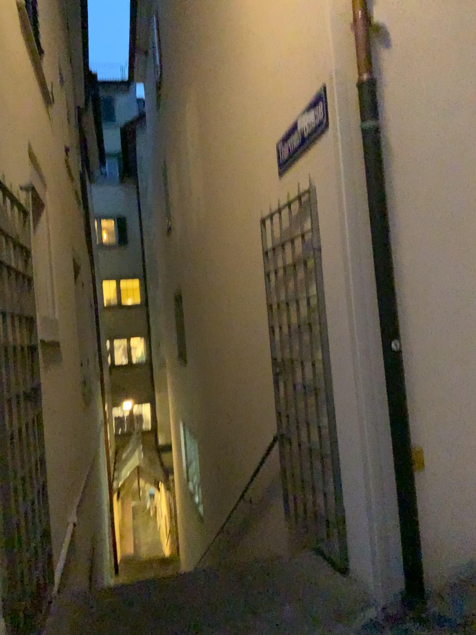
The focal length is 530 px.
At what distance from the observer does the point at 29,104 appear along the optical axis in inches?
114

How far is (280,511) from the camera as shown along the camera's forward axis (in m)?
4.05

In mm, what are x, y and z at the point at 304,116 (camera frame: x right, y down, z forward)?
(376, -1072, 2910)

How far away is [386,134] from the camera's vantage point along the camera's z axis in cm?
274

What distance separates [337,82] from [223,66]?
2068 mm

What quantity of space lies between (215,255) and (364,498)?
282 cm

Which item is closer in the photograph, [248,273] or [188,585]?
[188,585]

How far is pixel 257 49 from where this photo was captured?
3816mm

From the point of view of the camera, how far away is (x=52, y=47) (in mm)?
4332

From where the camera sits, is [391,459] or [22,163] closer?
[391,459]

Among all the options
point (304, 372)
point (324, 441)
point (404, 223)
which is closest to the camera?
point (404, 223)

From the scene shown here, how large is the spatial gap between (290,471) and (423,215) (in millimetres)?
1997

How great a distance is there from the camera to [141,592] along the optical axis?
9.41 feet

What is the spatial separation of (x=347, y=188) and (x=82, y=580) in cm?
276

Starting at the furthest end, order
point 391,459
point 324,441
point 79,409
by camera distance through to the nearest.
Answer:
point 79,409
point 324,441
point 391,459

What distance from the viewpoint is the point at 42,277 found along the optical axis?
169 inches

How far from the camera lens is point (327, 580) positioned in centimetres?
281

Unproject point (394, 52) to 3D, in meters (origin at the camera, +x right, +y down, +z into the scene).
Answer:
(0.85, -1.39, 2.83)

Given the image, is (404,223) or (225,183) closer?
(404,223)

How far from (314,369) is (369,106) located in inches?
57.7

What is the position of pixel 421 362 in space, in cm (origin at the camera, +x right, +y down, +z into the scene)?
(98, 27, 279)

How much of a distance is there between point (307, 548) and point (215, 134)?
337cm

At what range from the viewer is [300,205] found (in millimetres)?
3195
